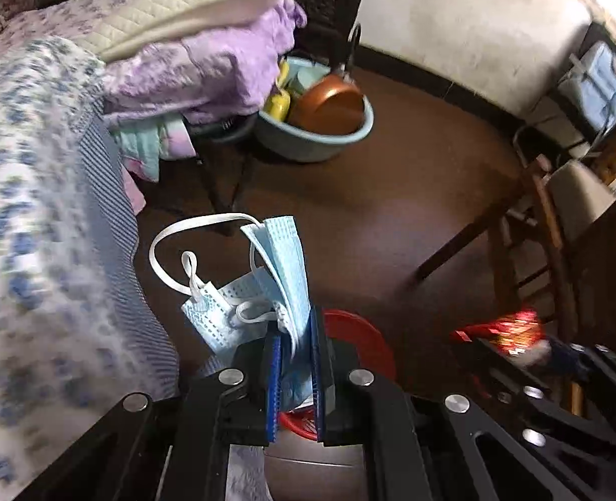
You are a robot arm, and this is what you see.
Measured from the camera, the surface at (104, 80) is 33.4 centimeters away.
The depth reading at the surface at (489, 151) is 121.1 centimeters.
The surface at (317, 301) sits 68.6 centimeters from the camera.
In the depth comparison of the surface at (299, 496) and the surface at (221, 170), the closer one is the surface at (299, 496).
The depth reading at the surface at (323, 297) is 69.2 centimeters.
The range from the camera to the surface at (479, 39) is 99.0 centimeters.
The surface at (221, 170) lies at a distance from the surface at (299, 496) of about 80.2 centimeters.
